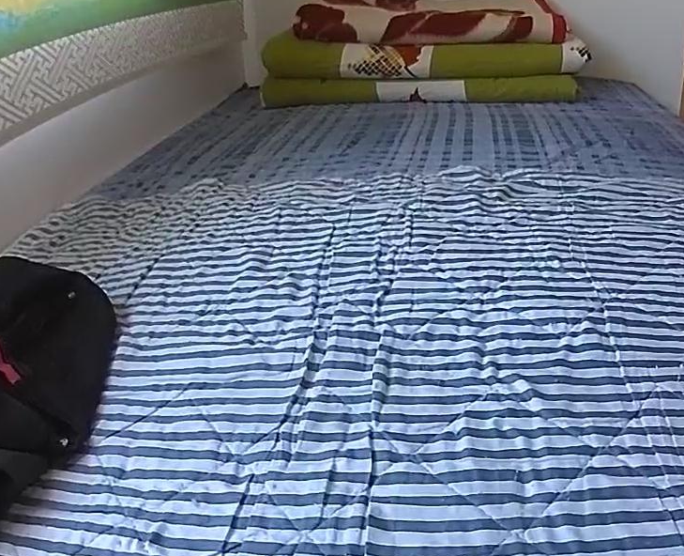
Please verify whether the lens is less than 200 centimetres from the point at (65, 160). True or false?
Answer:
True
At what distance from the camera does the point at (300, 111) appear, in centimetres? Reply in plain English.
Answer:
In camera coordinates, the point at (300, 111) has a depth of 155 centimetres.
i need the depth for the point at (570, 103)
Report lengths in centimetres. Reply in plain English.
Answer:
In this image, the depth of the point at (570, 103) is roughly 141 centimetres.
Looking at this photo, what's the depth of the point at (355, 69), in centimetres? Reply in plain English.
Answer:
The point at (355, 69) lies at roughly 150 centimetres from the camera.
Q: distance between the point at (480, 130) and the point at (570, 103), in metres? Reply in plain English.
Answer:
Straight-line distance, the point at (480, 130) to the point at (570, 103): 0.41 metres.
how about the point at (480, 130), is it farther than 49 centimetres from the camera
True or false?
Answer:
True
